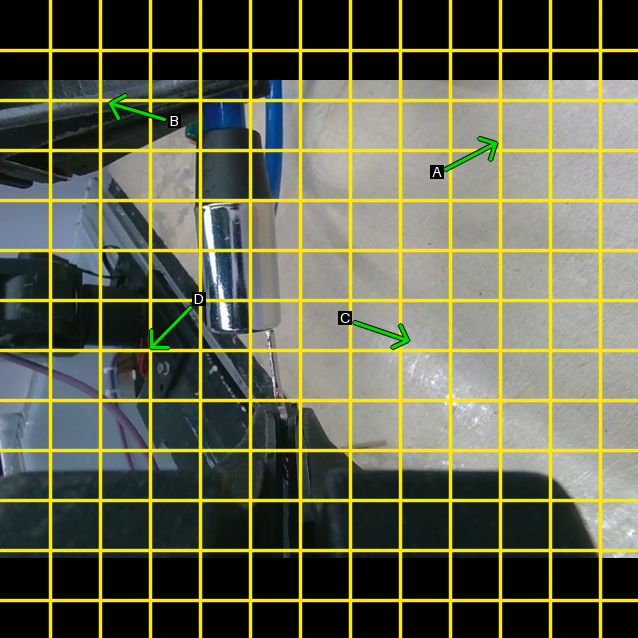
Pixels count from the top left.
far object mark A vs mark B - mark A
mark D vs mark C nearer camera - mark C
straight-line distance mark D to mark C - 11.6 in
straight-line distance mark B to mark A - 7.0 in
